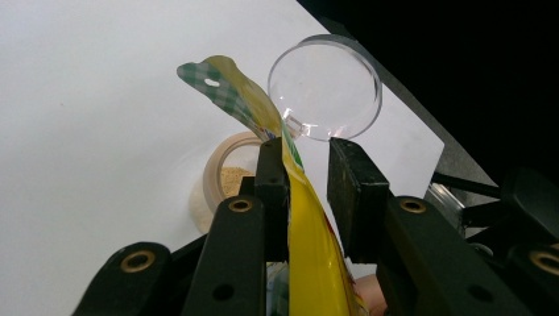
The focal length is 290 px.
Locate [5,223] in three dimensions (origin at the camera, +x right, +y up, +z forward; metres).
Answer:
(-0.210, -0.050, 0.218)

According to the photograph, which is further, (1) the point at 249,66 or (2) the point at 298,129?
(1) the point at 249,66

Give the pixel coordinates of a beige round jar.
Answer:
[220,173]

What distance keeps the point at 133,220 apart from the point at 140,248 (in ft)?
0.714

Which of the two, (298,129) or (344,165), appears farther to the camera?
(298,129)

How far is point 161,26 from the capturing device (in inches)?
13.13

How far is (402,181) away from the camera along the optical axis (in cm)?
40.2

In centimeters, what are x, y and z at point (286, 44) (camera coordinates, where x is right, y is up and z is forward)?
(1.0, 16.3, 40.7)

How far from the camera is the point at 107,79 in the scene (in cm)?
28.8

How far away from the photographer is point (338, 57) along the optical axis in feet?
0.582

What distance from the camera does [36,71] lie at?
0.264 meters

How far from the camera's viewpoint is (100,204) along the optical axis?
24.8cm

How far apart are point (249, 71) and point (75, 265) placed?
269 mm

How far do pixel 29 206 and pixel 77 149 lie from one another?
2.24 inches

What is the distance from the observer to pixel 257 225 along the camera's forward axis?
0.223 ft

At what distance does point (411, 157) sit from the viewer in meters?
0.426

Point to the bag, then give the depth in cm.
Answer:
(310,250), 8.1 cm

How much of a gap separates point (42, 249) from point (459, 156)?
5.491 ft
